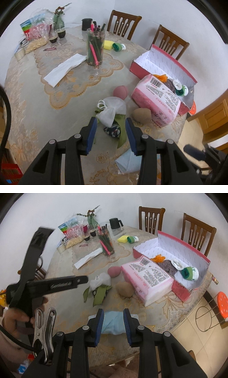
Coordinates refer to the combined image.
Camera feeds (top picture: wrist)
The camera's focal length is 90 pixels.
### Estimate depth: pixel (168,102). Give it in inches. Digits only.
7.7

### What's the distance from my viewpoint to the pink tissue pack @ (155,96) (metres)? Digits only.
0.201

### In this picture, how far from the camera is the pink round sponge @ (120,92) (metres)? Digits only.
0.223

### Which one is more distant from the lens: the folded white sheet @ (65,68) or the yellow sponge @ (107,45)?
yellow sponge

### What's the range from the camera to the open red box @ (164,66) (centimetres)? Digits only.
34.7

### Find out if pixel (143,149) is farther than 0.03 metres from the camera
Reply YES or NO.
YES.

